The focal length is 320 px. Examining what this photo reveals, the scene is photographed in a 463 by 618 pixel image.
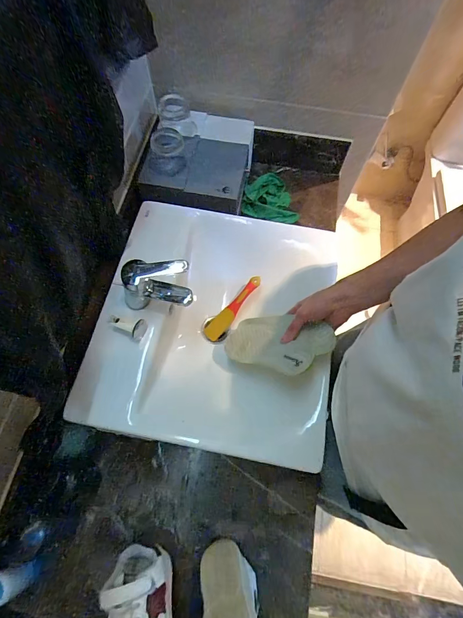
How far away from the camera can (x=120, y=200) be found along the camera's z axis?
23.39 inches

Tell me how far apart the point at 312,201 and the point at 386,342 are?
2.113 feet

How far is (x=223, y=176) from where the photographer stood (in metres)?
0.76

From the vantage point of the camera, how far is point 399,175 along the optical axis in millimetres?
1452

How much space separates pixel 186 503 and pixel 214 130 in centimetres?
83.3

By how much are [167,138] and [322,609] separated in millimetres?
1345

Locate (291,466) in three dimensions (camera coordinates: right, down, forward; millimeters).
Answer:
(95, 249, 510)

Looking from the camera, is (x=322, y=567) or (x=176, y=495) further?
(x=322, y=567)

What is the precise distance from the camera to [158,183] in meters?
0.69

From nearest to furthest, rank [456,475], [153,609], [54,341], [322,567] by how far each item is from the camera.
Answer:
[456,475] → [153,609] → [54,341] → [322,567]

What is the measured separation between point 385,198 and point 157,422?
60.12 inches

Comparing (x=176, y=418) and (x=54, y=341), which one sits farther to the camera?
(x=54, y=341)

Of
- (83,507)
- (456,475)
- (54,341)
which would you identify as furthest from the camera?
(54,341)

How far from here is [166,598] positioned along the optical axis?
1.550 ft

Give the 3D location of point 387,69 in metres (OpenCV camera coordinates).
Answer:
(0.349, -0.535, 0.720)

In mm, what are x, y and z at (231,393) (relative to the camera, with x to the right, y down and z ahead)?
(0, 158, 605)

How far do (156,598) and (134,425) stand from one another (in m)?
0.24

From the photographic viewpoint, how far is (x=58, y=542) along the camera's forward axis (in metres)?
0.52

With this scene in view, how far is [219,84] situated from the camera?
72.9cm

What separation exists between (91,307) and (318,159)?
0.70 m

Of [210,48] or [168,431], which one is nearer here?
[168,431]

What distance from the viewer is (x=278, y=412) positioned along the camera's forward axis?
0.59 metres

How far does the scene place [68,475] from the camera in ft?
1.85
